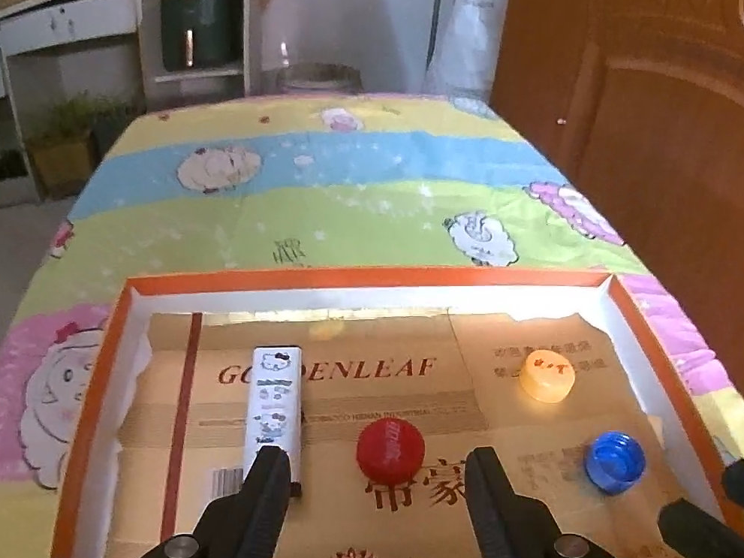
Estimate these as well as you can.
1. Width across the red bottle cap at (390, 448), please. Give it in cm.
Looks like 3.0 centimeters.
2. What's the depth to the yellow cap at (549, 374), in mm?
The depth is 236 millimeters.
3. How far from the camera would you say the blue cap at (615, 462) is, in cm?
19.8 centimeters, roughly.
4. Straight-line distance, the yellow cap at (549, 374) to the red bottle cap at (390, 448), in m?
Somewhere around 0.098 meters.
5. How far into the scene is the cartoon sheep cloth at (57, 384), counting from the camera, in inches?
Estimated at 8.5 inches.
